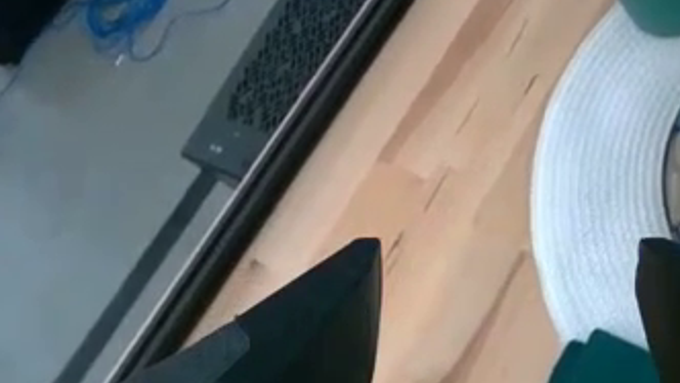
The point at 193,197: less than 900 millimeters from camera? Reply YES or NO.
NO
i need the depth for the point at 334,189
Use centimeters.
48
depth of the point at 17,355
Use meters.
1.80
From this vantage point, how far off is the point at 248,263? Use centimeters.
49
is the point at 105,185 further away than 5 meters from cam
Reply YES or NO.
NO
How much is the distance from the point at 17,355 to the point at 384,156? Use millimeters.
1619
